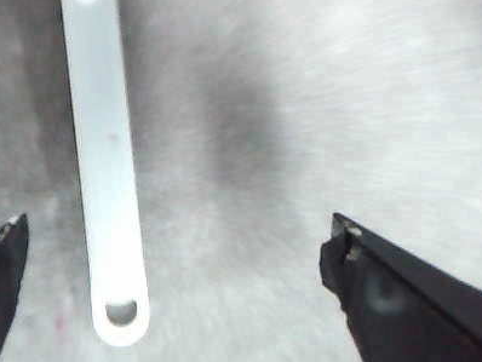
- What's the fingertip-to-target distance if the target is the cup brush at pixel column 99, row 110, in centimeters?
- 7.6 centimetres
